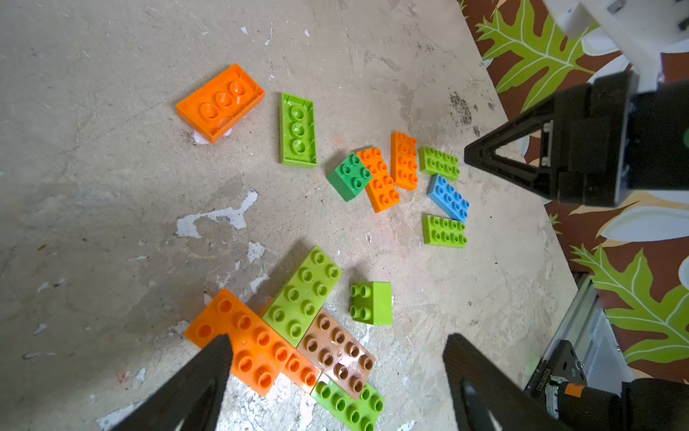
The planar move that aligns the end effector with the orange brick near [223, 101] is 9.4 centimetres to the left and 7.5 centimetres up.
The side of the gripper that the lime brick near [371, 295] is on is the right.
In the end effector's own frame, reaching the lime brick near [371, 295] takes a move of 2.5 centimetres to the right, 5.9 centimetres down and 8.6 centimetres forward.
